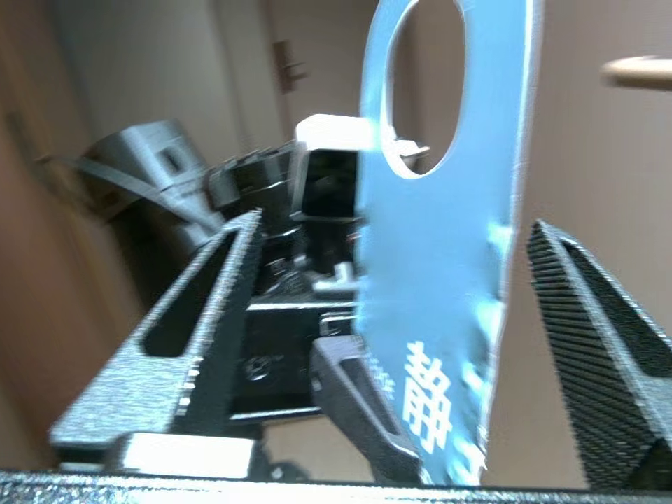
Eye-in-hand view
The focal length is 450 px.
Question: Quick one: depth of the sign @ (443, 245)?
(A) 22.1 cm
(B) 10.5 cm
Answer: B

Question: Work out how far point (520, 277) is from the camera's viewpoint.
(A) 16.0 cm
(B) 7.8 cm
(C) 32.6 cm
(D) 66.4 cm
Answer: D

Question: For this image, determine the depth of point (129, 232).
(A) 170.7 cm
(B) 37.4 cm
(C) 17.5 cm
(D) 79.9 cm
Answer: B

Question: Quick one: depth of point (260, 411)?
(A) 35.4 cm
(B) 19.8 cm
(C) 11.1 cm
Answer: B

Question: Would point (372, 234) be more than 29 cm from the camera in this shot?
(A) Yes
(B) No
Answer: B

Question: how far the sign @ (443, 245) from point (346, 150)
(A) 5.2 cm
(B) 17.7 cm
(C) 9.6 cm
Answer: C

